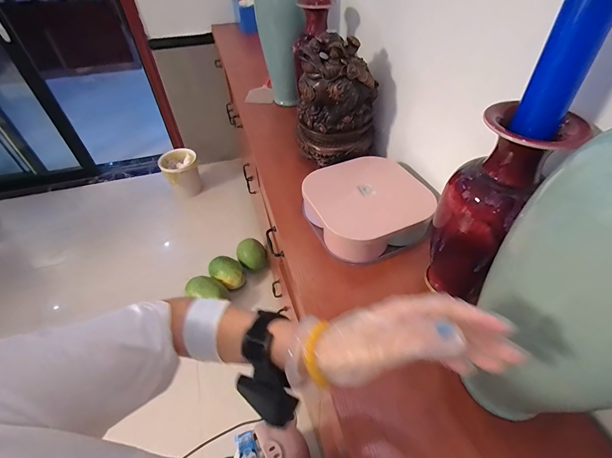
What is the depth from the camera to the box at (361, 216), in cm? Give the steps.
Edges: (303, 207), (436, 207)
Real size parallel to the image plane ≈ 30.9 cm
Size in the image = 436 − 303 = 133 px
Focal length ≈ 310 px
Depth = focal length × real size ÷ size in the image = 310 × 30.9 ÷ 133 = 72.0 cm
